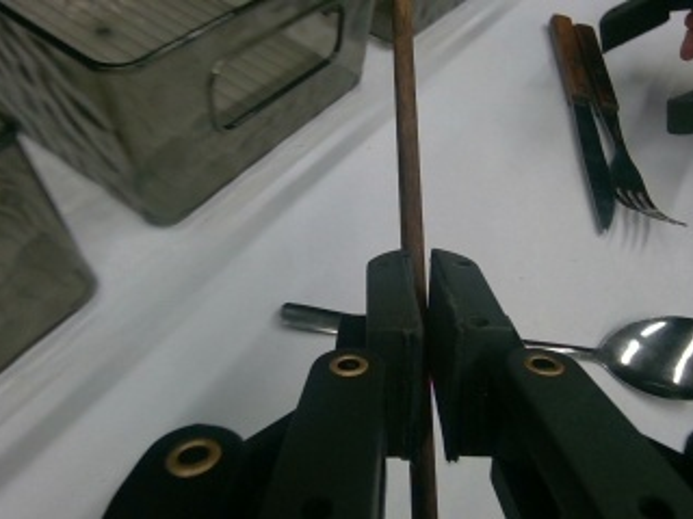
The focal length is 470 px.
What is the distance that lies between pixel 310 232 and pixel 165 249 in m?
0.06

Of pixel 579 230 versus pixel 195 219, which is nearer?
pixel 195 219

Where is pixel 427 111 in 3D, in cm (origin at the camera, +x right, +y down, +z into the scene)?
(4.7, -8.6, 26.9)

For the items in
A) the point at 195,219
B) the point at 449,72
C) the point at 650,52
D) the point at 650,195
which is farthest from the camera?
the point at 650,52

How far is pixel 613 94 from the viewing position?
28.8cm

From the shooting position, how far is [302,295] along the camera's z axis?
0.19 metres

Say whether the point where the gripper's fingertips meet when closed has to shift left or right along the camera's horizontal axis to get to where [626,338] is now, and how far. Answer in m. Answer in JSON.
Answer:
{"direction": "right", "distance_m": 0.101}

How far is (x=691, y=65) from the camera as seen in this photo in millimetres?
339

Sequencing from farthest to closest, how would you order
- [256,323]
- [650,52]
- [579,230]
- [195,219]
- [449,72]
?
[650,52] → [449,72] → [579,230] → [195,219] → [256,323]

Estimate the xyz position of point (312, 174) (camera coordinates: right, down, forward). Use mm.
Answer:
(-16, -41, 230)

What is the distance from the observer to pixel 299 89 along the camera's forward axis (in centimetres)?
22.3

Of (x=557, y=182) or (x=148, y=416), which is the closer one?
(x=148, y=416)

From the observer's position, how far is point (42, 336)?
16.9 centimetres

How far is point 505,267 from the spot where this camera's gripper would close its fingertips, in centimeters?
11.4

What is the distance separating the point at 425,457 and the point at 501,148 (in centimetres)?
21.3

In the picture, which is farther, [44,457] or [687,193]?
[687,193]

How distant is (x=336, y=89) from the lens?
0.25 m

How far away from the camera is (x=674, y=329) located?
0.18m

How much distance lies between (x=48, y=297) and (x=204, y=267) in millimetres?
54

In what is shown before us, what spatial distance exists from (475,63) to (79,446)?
0.965ft

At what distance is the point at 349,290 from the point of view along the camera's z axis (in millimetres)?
196

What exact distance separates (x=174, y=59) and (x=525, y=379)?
0.469 ft

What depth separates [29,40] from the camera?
15.0 centimetres

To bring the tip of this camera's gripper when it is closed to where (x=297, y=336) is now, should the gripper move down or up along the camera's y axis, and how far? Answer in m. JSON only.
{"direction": "down", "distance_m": 0.022}

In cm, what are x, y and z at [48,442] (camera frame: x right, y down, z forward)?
(-9.3, 5.8, 15.3)

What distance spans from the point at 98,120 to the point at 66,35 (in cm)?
14.5

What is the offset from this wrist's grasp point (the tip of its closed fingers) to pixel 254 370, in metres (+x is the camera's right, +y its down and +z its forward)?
(-0.049, 0.033, 0.059)
